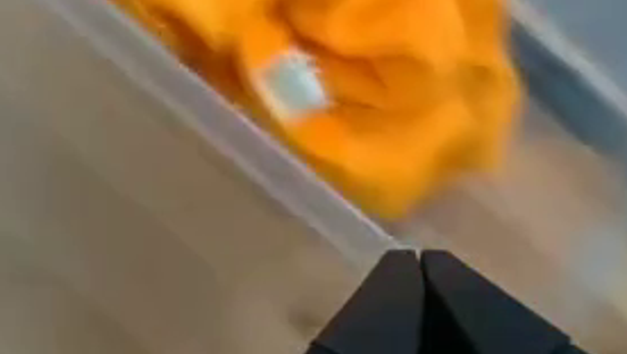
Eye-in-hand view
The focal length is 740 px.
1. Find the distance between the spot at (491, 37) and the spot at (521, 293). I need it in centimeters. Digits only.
15.3
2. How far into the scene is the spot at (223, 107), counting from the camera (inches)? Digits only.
8.4
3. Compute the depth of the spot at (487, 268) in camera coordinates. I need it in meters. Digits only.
0.386
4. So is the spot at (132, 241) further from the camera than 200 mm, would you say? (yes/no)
yes
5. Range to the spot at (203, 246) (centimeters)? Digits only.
35.4
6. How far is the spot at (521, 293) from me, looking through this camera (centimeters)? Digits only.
38.8
